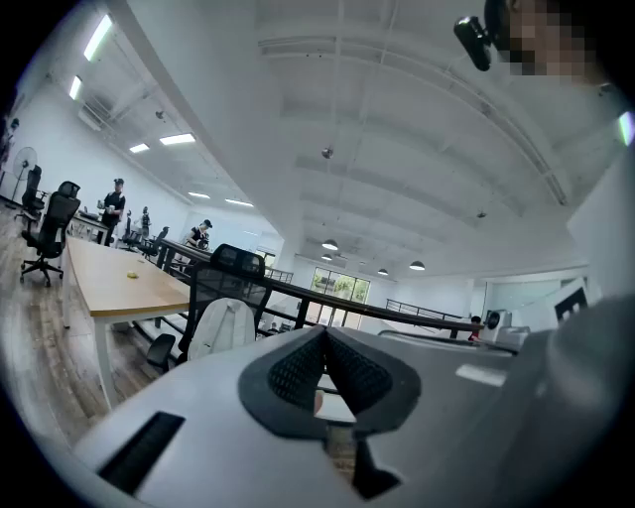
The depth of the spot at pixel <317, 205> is 16.3 feet.
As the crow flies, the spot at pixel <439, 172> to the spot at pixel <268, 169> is 11.2 feet.
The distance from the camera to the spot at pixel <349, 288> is 22.0 feet.
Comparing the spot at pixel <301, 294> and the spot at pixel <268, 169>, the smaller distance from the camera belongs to the spot at pixel <301, 294>.
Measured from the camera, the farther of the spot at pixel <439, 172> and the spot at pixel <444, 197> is the spot at pixel <444, 197>.
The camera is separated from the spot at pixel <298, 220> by 18.4 feet.
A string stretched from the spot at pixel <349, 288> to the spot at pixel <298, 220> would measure 12.3 feet.
